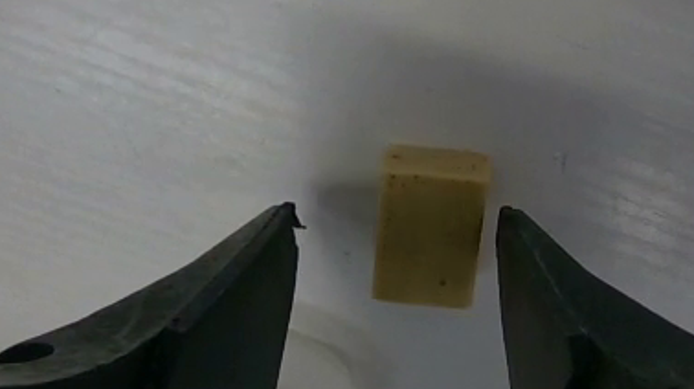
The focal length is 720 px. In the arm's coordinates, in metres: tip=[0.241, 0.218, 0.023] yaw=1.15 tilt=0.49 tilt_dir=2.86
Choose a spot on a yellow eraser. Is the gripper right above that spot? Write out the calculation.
Yellow eraser: pixel (432, 188)
Going straight down, the gripper lands at: (393, 224)
Offset right in the picture ≈ 0.007 m
Offset up in the picture ≈ 0.009 m
Picture right, in the arm's axes = (cos(yaw), sin(yaw)) = (cos(1.15), sin(1.15)) = (0.408, 0.913)
Picture up, in the arm's axes = (-sin(yaw), cos(yaw)) = (-0.913, 0.408)
Move = offset right × picture right + offset up × picture up = 0.007 × (0.408, 0.913) + 0.009 × (-0.913, 0.408) = (-0.005, 0.010) m
Goal = tip + move = (0.241, 0.218) + (-0.005, 0.010) = (0.236, 0.228) m
Length of the move = √((-0.005)² + 0.010²) = 0.011 m
Lined up (within 0.02 m)? 0.011 < 0.02, so yes
